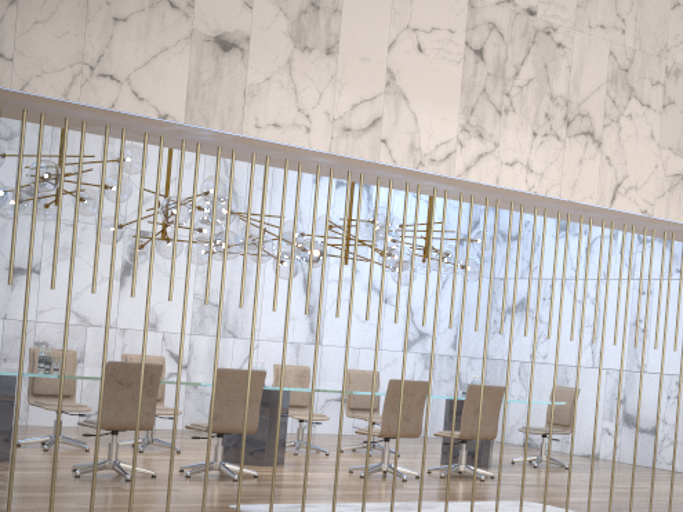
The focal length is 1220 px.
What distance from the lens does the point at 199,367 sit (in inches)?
639

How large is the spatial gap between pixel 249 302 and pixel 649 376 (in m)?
5.44

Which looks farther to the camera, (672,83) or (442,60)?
(672,83)

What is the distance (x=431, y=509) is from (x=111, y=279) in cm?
359

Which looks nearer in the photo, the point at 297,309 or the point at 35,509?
the point at 35,509

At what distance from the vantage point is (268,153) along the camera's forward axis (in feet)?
27.0

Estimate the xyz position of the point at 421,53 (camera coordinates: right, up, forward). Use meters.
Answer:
(0.54, 1.35, 8.30)

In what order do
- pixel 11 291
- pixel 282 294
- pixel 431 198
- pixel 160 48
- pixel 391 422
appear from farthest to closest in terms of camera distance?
pixel 282 294 > pixel 11 291 > pixel 431 198 > pixel 391 422 > pixel 160 48

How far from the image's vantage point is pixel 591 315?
16996 millimetres

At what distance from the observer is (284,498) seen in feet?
32.6

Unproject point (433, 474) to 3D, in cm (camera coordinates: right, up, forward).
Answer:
(97, -230, 1280)

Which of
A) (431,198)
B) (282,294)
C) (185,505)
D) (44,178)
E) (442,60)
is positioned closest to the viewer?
(442,60)

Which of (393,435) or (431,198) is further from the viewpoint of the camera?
(431,198)

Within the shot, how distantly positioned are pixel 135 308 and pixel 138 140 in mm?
7812

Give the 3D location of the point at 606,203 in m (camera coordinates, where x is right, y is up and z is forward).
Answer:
(2.02, 0.40, 9.23)

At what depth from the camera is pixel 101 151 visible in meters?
15.6

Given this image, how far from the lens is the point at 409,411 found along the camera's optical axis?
39.6 ft

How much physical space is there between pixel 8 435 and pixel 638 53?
21.1 ft

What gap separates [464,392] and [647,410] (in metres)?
3.18

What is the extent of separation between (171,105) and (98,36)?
1.80ft

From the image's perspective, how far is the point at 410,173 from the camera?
846 centimetres

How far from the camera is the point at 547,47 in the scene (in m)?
8.91

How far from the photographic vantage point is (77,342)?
15.4 meters
